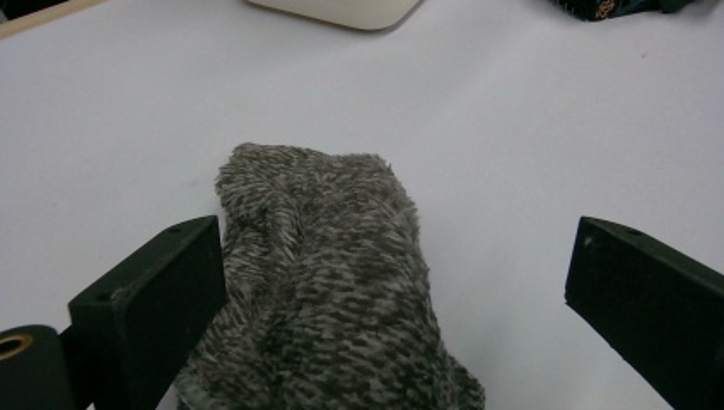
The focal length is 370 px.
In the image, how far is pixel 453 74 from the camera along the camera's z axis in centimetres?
27.7

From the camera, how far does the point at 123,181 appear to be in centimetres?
21.0

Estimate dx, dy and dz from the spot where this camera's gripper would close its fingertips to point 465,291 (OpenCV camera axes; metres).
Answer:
(0.037, 0.031, 0.054)

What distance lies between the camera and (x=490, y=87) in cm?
26.6

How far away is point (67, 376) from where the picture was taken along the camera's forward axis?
5.0 centimetres

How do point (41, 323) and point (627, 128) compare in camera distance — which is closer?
point (41, 323)

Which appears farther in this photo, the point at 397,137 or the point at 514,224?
the point at 397,137

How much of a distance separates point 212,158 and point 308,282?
0.14 m

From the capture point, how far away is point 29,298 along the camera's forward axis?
16.6 centimetres

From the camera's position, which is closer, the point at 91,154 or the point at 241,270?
the point at 241,270

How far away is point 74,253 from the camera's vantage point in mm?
180

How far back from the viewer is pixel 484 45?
302mm

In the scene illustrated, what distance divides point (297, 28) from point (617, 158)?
0.26 meters

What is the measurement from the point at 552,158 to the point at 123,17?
0.38 metres

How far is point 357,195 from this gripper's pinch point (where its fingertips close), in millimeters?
24

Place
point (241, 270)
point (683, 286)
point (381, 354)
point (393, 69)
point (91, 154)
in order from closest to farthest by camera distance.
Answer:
1. point (683, 286)
2. point (381, 354)
3. point (241, 270)
4. point (91, 154)
5. point (393, 69)

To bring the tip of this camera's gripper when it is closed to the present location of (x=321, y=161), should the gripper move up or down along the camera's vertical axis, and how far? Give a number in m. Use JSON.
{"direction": "up", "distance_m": 0.028}

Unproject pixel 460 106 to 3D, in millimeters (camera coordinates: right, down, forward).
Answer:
(67, -67, 252)

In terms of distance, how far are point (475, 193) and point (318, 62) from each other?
0.536 feet

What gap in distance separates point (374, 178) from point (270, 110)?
0.454ft

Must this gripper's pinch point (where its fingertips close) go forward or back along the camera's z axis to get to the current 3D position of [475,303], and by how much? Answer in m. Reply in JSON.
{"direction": "forward", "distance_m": 0.051}

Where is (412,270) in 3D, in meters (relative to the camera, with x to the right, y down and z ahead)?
(0.014, 0.018, 0.104)

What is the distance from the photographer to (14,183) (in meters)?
0.21

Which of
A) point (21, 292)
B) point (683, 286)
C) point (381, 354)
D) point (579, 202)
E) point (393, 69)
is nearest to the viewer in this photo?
point (683, 286)

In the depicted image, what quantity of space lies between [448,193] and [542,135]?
8.2cm

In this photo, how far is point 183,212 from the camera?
0.20m

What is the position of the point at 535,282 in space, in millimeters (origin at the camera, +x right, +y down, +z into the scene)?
(80, 36, 171)
